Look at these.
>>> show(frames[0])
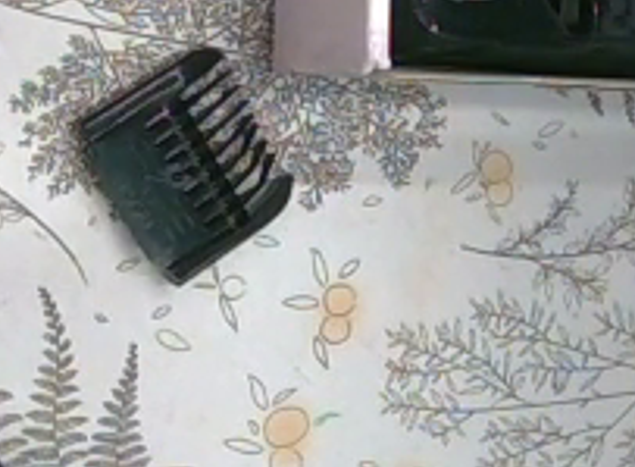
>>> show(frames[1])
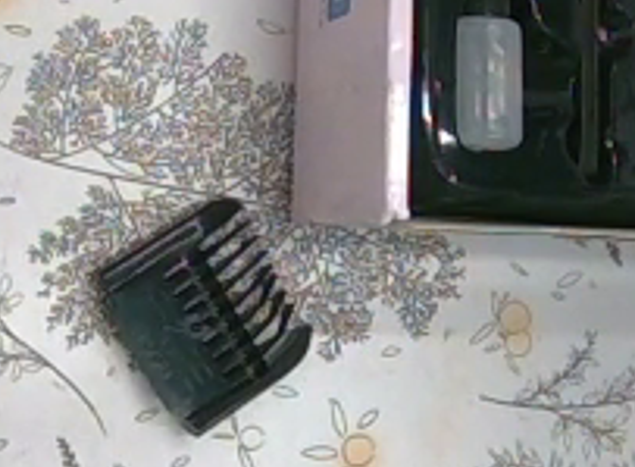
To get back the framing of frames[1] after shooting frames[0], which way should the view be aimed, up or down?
up
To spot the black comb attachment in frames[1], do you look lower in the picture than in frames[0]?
yes
